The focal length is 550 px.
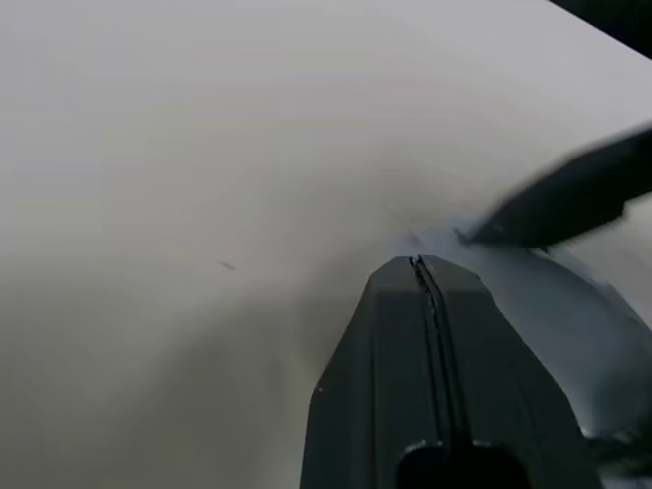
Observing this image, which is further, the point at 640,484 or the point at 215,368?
the point at 215,368

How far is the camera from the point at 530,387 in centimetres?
6.4

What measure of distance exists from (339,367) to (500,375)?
0.020 m

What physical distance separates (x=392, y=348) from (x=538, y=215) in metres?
0.102

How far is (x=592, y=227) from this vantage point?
16.0 centimetres

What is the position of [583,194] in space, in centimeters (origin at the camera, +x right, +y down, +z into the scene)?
(7.3, -1.4, 15.0)

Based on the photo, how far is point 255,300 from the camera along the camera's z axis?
0.516ft

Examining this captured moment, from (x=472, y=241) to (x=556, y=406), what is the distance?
97 millimetres

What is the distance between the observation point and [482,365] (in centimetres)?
6.6

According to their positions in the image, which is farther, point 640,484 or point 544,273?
point 544,273

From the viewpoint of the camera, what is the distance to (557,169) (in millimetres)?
149

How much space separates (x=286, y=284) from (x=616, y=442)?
3.74 inches

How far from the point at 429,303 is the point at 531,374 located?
0.016 metres

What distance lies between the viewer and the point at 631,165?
0.486 ft

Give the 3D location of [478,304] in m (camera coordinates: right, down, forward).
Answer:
(0.021, 0.008, 0.073)

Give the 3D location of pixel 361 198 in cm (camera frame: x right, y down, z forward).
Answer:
(1.3, -1.7, 20.4)

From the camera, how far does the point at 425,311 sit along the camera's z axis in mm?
72

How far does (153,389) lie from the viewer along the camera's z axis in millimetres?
130

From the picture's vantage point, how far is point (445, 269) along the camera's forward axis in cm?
8.3
